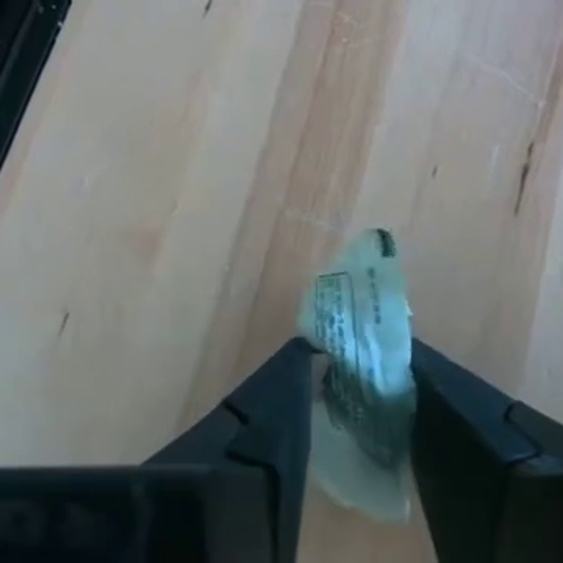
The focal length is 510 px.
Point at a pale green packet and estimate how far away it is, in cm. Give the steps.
Pixel: (355, 307)
Opposite edges: (349, 244), (366, 514)
Size in the image = √((366 - 349)² + (514 - 244)²) = 271 px
Physical size ≈ 5.1 cm
Depth = focal length × physical size / size in the image = 510 × 5.1 / 271 = 9.6 cm
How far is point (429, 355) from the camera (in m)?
0.10
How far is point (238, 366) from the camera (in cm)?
11.1
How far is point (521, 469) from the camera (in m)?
0.06
